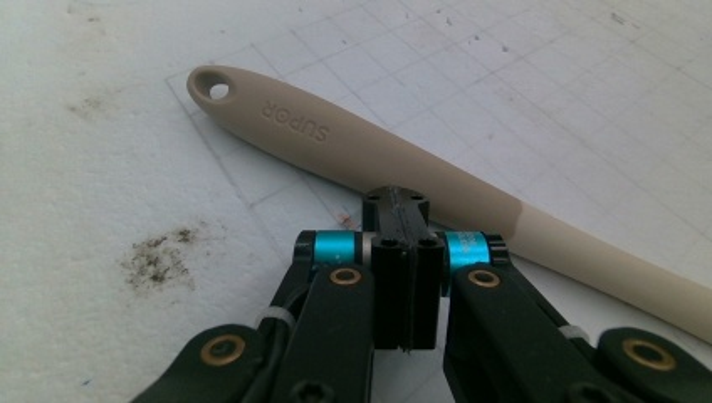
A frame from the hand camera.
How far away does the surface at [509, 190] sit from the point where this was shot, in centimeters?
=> 12.8 cm
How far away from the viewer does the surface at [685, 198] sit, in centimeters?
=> 13.1 cm
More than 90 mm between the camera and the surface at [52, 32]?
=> yes
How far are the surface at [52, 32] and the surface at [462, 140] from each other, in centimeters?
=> 18.0 cm
